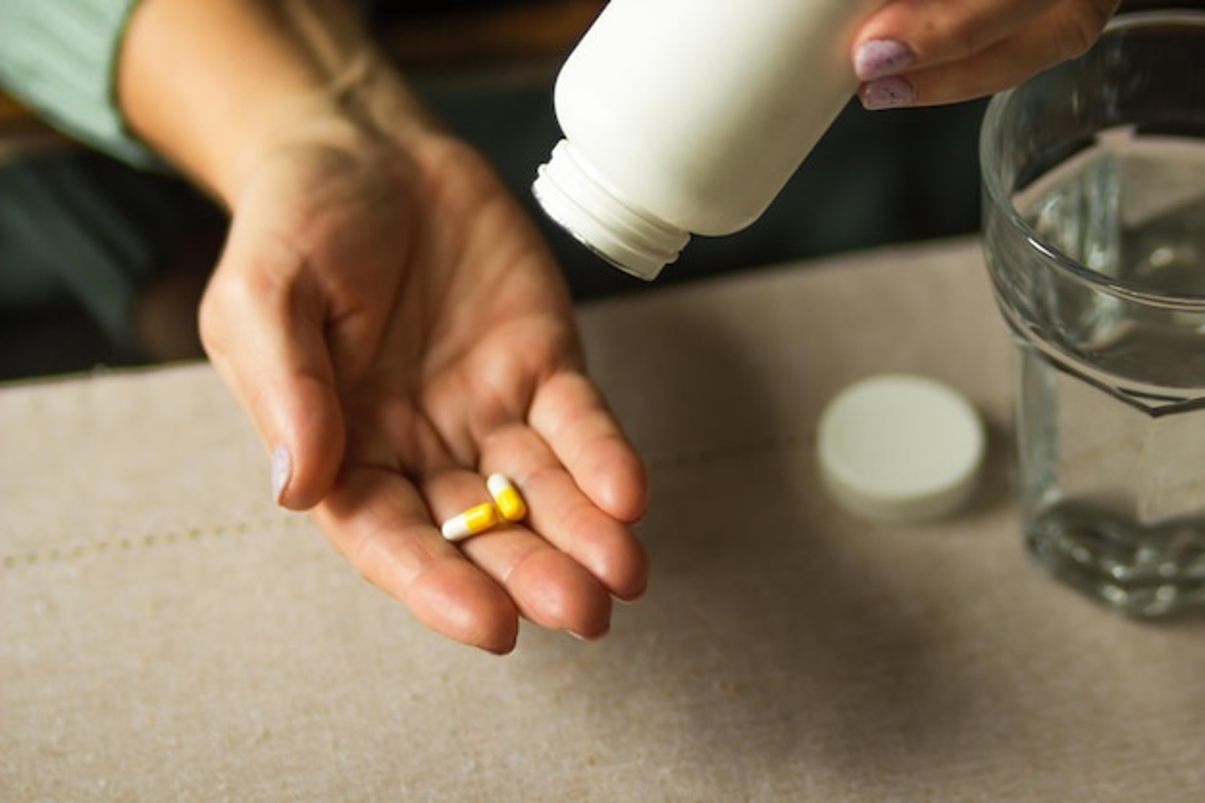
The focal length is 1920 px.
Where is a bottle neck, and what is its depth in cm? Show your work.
Location: (605, 216)
Edge pixels: (539, 168), (668, 262)
Size in pixels = √((668 − 539)² + (262 − 168)²) = 160 px
Actual size ≈ 3.4 cm
Distance from the camera = focal length × actual size / size in pixels = 1920 × 3.4 / 160 = 40.8 cm
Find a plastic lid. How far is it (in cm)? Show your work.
Location: (899, 447)
Edge pixels: (819, 443), (984, 451)
Size in pixels = √((984 − 819)² + (451 − 443)²) = 165 px
Actual size ≈ 4.2 cm
Distance from the camera = focal length × actual size / size in pixels = 1920 × 4.2 / 165 = 48.9 cm
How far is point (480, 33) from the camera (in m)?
0.660
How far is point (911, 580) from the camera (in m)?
0.466
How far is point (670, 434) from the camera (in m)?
0.500
